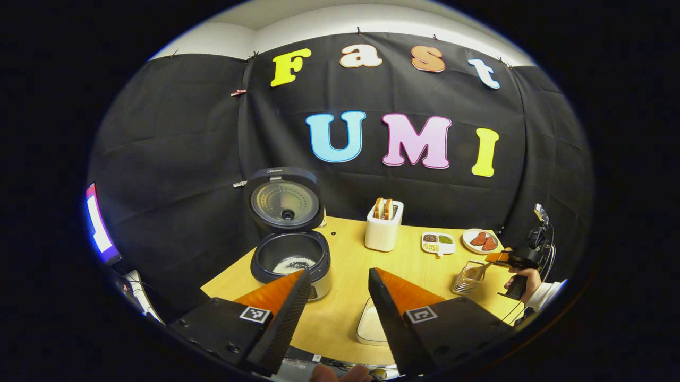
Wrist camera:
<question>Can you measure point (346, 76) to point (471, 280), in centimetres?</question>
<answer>The straight-line distance between point (346, 76) and point (471, 280) is 116.1 centimetres.</answer>
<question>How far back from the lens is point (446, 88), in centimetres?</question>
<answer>The range from the camera to point (446, 88) is 59.8 centimetres.</answer>
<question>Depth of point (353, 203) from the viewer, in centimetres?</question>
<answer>The distance from the camera to point (353, 203) is 100.2 centimetres.</answer>
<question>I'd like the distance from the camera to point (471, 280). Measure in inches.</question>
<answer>In camera coordinates, point (471, 280) has a depth of 13.3 inches.</answer>
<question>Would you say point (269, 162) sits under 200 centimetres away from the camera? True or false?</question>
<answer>True</answer>
